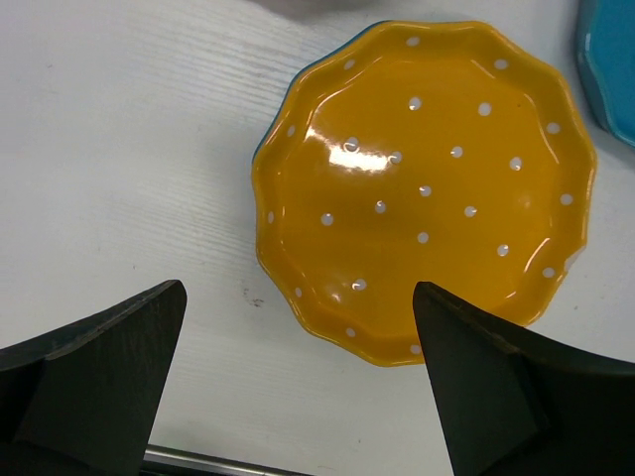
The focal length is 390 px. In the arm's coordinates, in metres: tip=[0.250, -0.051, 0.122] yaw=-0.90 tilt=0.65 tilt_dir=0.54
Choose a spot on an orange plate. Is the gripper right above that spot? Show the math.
Orange plate: at (427, 189)
Where the gripper would land: (291, 240)
Offset right in the picture ≈ 0.079 m
Offset up in the picture ≈ 0.029 m
Picture right, in the arm's axes = (cos(yaw), sin(yaw)) = (cos(-0.90), sin(-0.90)) = (0.622, -0.783)
Picture up, in the arm's axes = (-sin(yaw), cos(yaw)) = (0.783, 0.622)
Move = offset right × picture right + offset up × picture up = 0.079 × (0.622, -0.783) + 0.029 × (0.783, 0.622) = (0.072, -0.044) m
Goal = tip + move = (0.250, -0.051) + (0.072, -0.044) = (0.322, -0.095) m
Length of the move = √(0.072² + (-0.044)²) = 0.084 m
Lined up (within 0.02 m)? 0.084 ≥ 0.02, so no
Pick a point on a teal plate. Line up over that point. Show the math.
Teal plate: at (610, 69)
Where the gripper would land: (291, 240)
Offset right in the picture ≈ 0.189 m
Offset up in the picture ≈ 0.099 m
Picture right, in the arm's axes = (cos(yaw), sin(yaw)) = (cos(-0.90), sin(-0.90)) = (0.622, -0.783)
Picture up, in the arm's axes = (-sin(yaw), cos(yaw)) = (0.783, 0.622)
Move = offset right × picture right + offset up × picture up = 0.189 × (0.622, -0.783) + 0.099 × (0.783, 0.622) = (0.195, -0.086) m
Goal = tip + move = (0.250, -0.051) + (0.195, -0.086) = (0.445, -0.137) m
Length of the move = √(0.195² + (-0.086)²) = 0.213 m
Lined up to begin with (within 0.02 m)? 0.213 ≥ 0.02, so no
